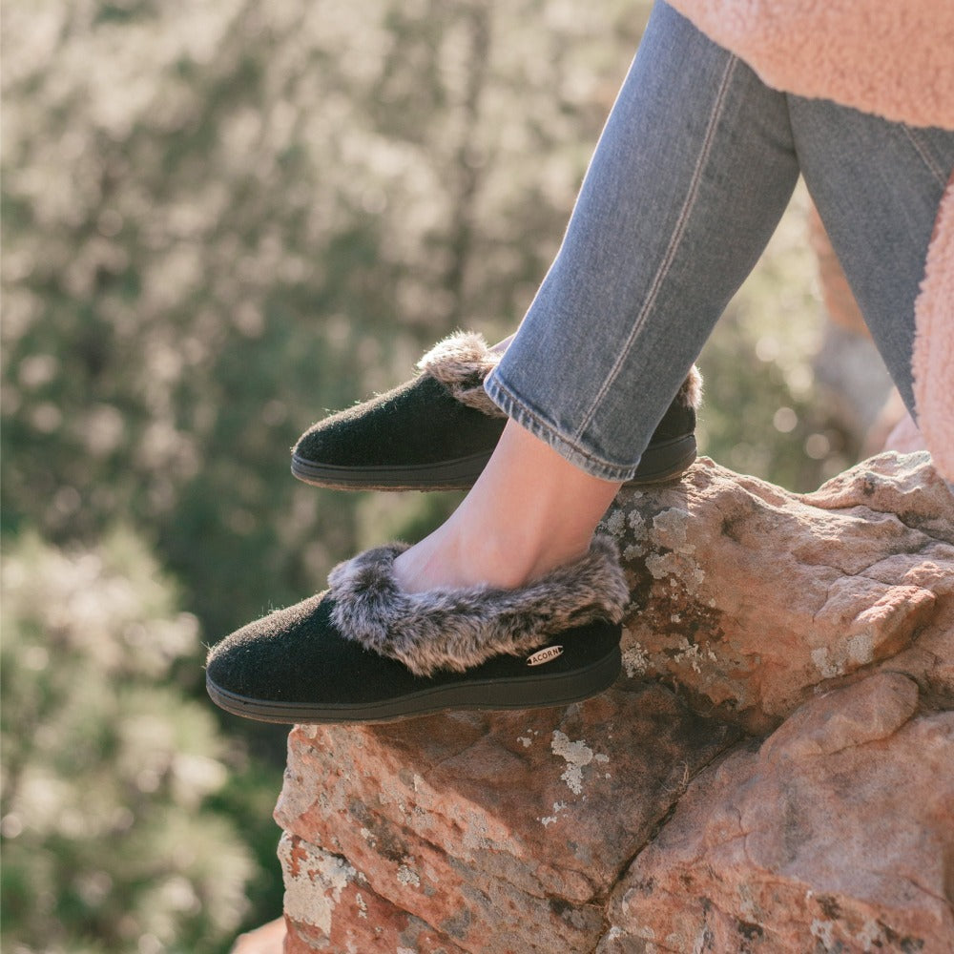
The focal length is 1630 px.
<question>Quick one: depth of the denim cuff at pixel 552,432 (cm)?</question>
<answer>approximately 97.9 centimeters</answer>
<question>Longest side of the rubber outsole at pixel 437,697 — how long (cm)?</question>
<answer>approximately 26.0 centimeters</answer>
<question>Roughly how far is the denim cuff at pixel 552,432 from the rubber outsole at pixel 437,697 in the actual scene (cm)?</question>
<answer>approximately 21.2 centimeters</answer>
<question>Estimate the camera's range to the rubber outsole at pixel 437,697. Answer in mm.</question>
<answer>approximately 1079 millimeters</answer>
